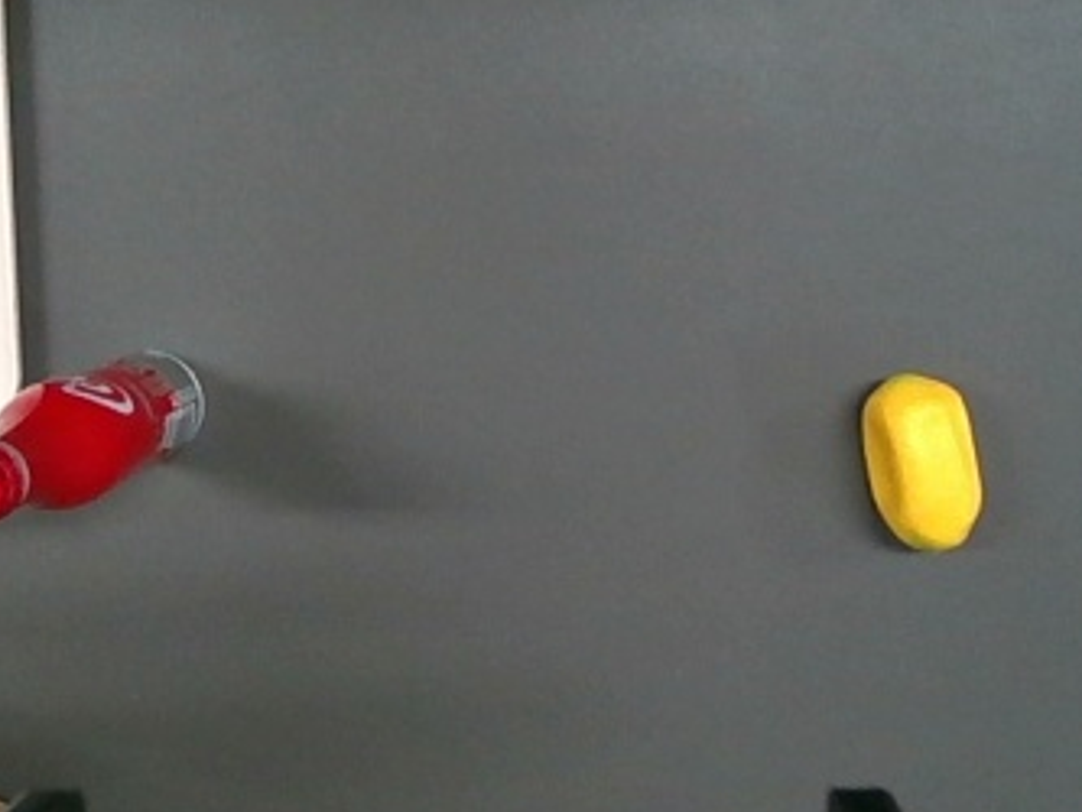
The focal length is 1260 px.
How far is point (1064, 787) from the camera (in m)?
0.61
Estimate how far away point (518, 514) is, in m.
0.60
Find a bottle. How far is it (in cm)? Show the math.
Pixel: (69, 440)
Edge pixels: (44, 381), (84, 501)
Apparent span = √((84 − 44)² + (501 − 381)²) = 126 px
Physical span ≈ 5.0 cm
Distance from the camera = focal length × physical span ÷ apparent span = 1260 × 5.0 ÷ 126 = 50.0 cm
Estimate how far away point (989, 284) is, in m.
0.58
